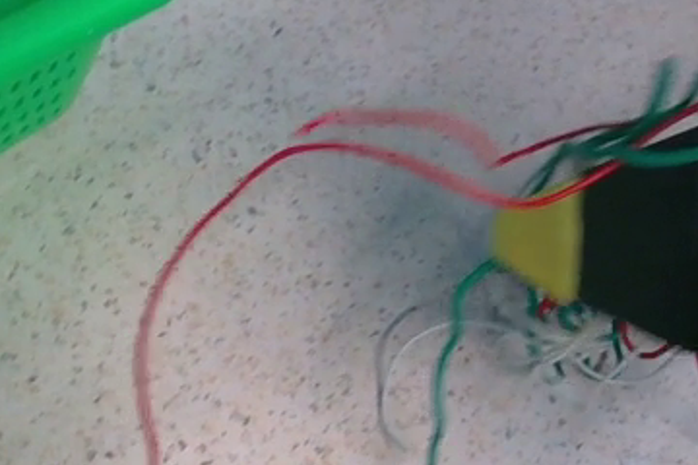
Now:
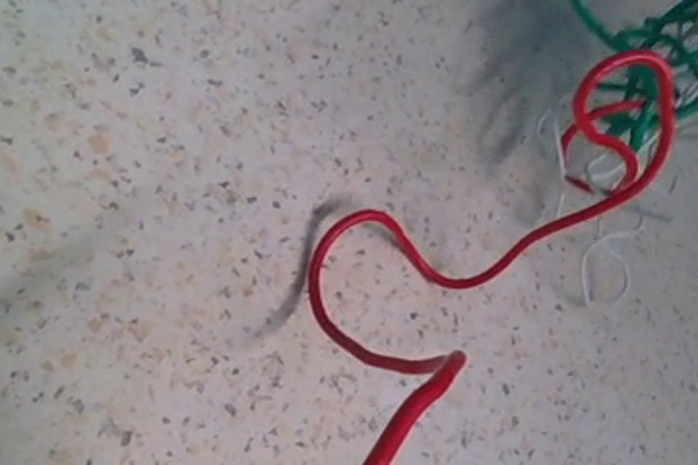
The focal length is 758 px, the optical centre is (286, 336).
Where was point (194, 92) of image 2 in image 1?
[288, 225]
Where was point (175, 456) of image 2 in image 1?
[276, 432]
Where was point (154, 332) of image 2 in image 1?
[262, 363]
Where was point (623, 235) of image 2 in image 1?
hidden
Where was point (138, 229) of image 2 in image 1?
[252, 307]
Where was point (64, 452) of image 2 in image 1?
[210, 427]
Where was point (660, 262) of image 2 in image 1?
out of view
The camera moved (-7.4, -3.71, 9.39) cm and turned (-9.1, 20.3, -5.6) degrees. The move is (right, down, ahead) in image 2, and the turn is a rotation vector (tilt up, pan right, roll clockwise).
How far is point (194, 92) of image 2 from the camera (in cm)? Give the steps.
Match in image 1: (288, 225)
Lens distortion: small
With the camera's turn undone = (288, 225) rotated by (9.1, -20.3, 5.6) degrees = (21, 72)
Shift in x = 21 - 194 = -173 px
Pixels from centre = 21 - 286 = -265 px
Depth = (focal length * move right - pixels from centre * move ahead) / shift = (758 * (-7.4) - (-265) * 9.39) / (-173) = (-5609.2 - (-2488.35)) / (-173) = -3120.85 / (-173) = 18.0 cm
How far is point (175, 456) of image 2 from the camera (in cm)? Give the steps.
Match in image 1: (276, 432)
Lens distortion: small
With the camera's turn undone = (276, 432) rotated by (9.1, -20.3, 5.6) degrees = (-9, 297)
Shift in x = -9 - 175 = -184 px
Pixels from centre = -9 - 286 = -295 px
Depth = (focal length * move right - pixels from centre * move ahead) / shift = (758 * (-7.4) - (-295) * 9.39) / (-184) = (-5609.2 - (-2770.05)) / (-184) = -2839.15 / (-184) = 15.4 cm
